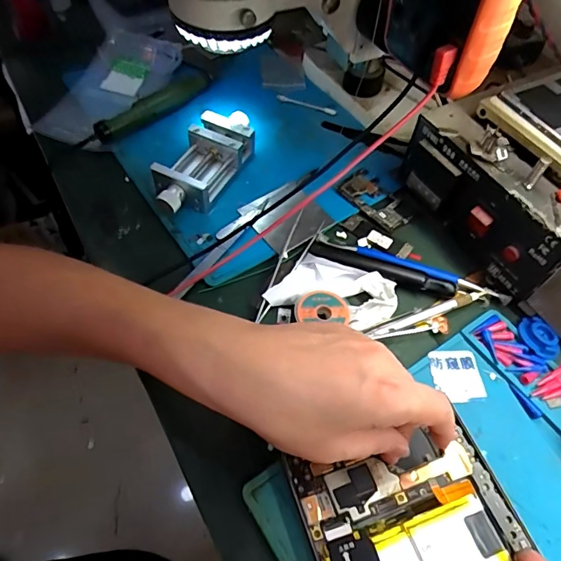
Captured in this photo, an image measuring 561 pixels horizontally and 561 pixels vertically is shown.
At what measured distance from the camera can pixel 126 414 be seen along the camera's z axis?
3.307 feet

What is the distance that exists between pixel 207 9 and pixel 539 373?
0.38 metres

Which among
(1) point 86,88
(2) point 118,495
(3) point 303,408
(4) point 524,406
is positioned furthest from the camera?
(2) point 118,495

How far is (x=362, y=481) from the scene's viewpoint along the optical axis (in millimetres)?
291

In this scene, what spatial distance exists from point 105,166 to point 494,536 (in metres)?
0.44

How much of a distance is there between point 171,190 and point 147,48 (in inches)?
10.84

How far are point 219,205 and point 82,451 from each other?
0.83 metres

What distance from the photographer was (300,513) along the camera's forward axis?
0.28 m

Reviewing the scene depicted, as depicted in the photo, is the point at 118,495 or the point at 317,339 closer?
the point at 317,339

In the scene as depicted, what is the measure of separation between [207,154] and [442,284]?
9.90 inches

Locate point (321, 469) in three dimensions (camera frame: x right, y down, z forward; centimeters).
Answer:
(2.6, 12.3, 29.2)

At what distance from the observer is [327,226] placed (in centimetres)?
41.9

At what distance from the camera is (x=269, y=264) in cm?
39.2

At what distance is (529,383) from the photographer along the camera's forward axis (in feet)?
1.10

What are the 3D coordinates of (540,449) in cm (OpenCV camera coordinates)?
(18.1, 11.7, 31.4)

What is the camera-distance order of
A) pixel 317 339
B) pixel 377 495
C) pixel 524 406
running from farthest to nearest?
1. pixel 524 406
2. pixel 377 495
3. pixel 317 339

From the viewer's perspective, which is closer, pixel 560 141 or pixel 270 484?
pixel 270 484

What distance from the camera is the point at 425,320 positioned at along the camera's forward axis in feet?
1.19

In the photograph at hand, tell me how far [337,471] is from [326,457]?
0.201 ft

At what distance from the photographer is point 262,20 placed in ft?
1.16

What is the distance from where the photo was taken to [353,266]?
38.4cm

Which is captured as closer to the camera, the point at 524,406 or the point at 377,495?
the point at 377,495

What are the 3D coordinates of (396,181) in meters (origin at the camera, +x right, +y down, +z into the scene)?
(0.115, -0.099, 0.449)
